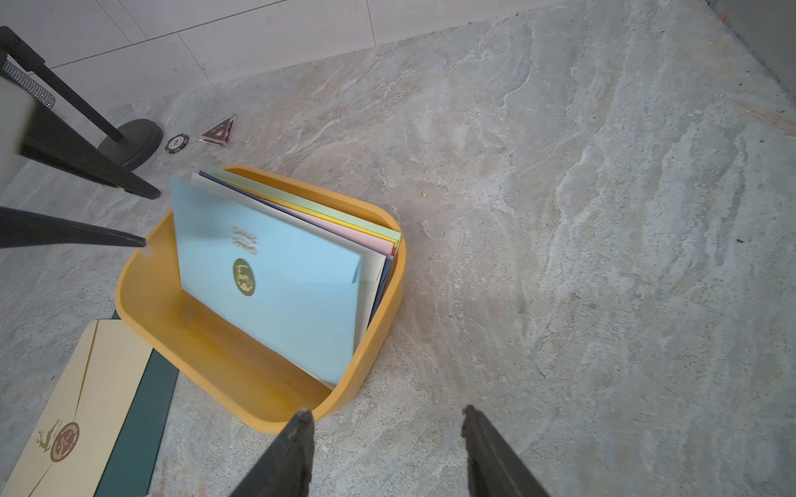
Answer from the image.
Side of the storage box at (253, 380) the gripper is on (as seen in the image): right
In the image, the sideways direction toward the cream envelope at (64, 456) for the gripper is left.
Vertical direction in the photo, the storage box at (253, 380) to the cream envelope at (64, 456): down.
